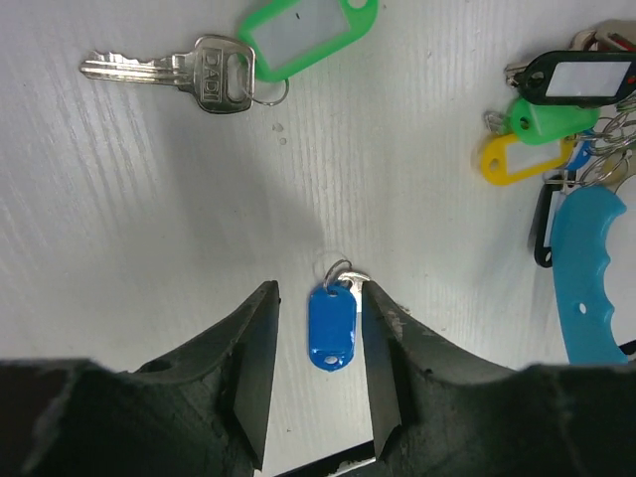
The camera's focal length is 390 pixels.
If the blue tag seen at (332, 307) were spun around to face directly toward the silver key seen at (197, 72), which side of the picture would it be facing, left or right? Left
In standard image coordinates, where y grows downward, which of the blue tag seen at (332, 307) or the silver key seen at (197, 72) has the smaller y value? The silver key
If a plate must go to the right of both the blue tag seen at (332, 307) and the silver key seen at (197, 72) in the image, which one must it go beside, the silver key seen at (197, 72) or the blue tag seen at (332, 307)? The blue tag
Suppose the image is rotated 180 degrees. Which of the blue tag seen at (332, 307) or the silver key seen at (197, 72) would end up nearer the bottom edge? The silver key
